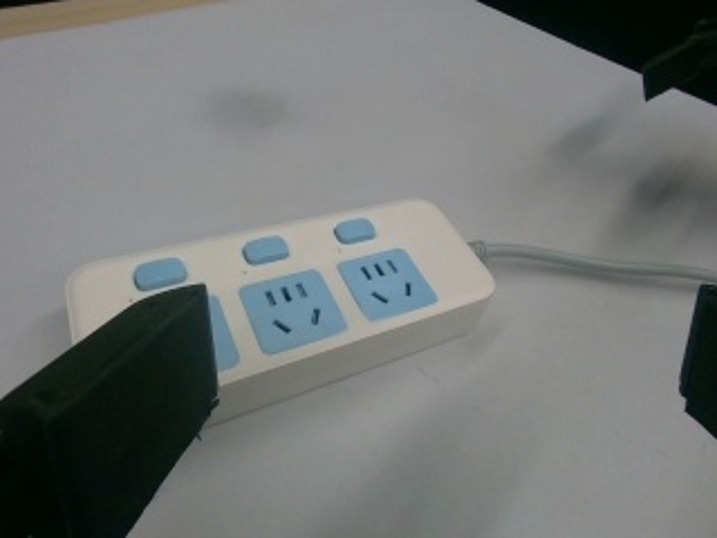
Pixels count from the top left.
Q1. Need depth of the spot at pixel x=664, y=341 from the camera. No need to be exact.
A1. 10 inches.

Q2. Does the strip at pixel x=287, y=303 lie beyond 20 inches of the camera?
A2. Nope.

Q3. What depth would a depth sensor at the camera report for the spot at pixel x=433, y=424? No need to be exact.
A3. 8 inches.

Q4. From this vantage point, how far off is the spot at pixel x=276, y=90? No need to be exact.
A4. 14 inches.

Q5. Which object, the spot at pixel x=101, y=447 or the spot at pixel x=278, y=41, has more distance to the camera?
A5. The spot at pixel x=278, y=41.

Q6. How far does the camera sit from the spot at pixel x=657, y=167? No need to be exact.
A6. 14 inches.

